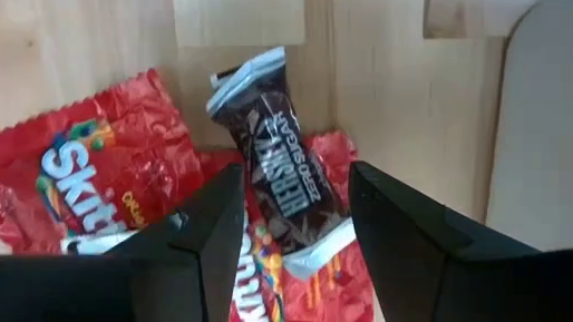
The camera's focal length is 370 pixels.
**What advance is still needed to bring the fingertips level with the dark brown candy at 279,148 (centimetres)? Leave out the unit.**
0.9

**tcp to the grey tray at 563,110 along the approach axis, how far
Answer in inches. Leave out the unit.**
0.4

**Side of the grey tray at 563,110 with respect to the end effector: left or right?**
right

